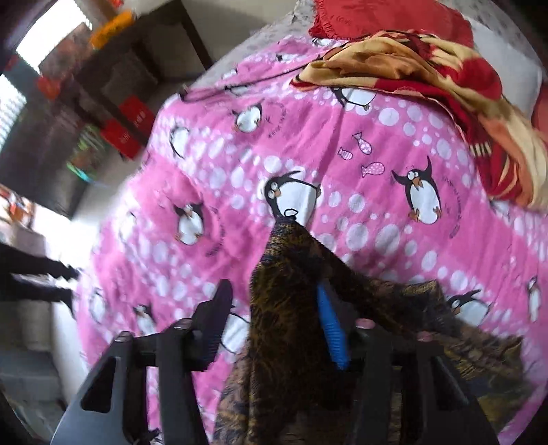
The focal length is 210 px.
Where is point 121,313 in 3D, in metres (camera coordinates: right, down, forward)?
(-0.203, 0.112, 0.210)

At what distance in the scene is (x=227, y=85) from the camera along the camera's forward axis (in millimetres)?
265

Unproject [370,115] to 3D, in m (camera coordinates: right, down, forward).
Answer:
(0.090, -0.107, 0.161)

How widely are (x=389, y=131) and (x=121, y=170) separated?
1651 millimetres

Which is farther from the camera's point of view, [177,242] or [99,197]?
[99,197]

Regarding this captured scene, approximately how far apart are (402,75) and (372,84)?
35mm

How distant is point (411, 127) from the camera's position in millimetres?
148

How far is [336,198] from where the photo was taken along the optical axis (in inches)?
6.39

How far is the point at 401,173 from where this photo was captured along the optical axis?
0.15 meters

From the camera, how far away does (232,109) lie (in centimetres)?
21.7

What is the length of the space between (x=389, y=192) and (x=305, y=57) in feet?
0.98

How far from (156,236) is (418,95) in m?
0.32

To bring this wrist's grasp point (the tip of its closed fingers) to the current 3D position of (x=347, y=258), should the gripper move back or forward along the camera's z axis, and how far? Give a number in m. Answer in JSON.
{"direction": "forward", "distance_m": 0.030}

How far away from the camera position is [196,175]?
0.22 m

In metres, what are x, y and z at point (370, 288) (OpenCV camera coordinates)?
(0.072, 0.043, 0.141)

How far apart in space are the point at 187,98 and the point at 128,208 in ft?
0.61

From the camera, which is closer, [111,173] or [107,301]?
[107,301]

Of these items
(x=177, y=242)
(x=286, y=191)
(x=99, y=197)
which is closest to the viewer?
(x=286, y=191)

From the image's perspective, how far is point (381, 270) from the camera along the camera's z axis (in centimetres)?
14.3

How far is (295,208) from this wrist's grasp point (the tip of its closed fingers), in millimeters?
74

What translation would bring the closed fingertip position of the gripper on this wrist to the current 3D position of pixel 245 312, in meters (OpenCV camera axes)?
(-0.029, 0.042, 0.060)

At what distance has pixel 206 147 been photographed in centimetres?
21.7

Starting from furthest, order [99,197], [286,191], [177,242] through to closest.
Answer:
[99,197] > [177,242] > [286,191]

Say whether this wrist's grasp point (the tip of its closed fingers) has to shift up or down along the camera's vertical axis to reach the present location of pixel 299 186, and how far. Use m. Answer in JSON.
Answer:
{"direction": "up", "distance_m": 0.073}

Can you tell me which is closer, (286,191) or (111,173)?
(286,191)

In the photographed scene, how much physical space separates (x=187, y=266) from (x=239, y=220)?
0.07m

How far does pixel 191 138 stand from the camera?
0.23 meters
